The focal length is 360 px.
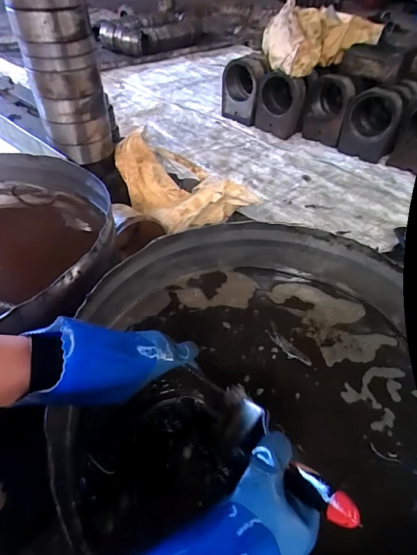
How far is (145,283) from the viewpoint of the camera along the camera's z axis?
59.9 cm

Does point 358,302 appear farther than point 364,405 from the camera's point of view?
Yes

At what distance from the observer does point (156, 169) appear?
3.363ft

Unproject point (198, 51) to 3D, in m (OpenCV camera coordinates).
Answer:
(-0.060, -1.292, 2.052)

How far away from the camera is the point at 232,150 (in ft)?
4.821

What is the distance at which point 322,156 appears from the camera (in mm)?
1457

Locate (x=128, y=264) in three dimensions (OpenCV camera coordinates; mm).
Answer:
(-118, -19, 529)

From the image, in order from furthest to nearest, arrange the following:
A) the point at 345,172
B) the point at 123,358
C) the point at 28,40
the point at 345,172 → the point at 28,40 → the point at 123,358

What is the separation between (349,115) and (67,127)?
1044 millimetres

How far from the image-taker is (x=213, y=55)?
2090 millimetres

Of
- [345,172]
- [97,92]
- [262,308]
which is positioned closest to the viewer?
[262,308]

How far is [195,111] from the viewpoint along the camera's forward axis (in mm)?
1638

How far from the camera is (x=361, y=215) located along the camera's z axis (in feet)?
4.006

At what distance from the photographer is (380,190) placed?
131.5cm

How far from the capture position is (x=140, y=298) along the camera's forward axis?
606mm

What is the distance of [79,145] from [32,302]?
0.650m

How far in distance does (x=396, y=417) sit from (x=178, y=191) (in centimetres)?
78.3

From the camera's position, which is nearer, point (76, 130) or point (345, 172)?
point (76, 130)

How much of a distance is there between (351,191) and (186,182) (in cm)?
61.2

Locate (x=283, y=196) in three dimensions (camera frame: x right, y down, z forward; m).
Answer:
(0.265, -0.286, 1.271)

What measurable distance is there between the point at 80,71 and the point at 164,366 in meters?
0.800

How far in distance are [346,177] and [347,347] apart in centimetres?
98.8

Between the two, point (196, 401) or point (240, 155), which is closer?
point (196, 401)
